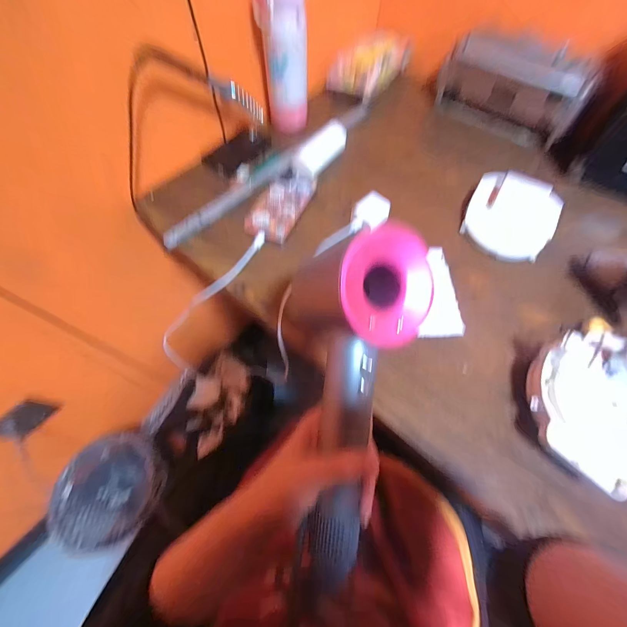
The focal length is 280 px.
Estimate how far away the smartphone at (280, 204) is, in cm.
44.7
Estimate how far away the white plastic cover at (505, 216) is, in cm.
42.8
